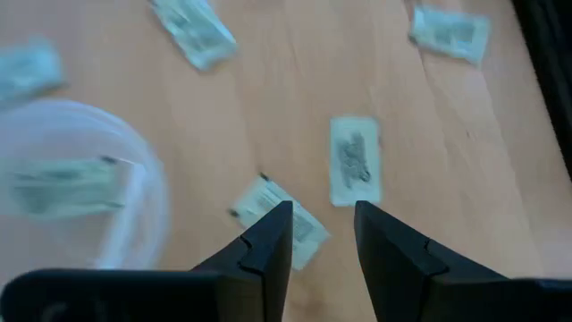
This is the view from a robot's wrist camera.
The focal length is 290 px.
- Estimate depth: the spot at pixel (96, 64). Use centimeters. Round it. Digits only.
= 19
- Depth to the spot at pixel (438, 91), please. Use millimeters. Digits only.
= 221
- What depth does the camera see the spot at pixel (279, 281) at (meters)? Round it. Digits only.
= 0.08
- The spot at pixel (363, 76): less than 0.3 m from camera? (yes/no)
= Yes.
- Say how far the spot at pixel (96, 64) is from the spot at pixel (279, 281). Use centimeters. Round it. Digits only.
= 20
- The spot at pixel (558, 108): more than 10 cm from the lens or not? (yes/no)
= Yes.
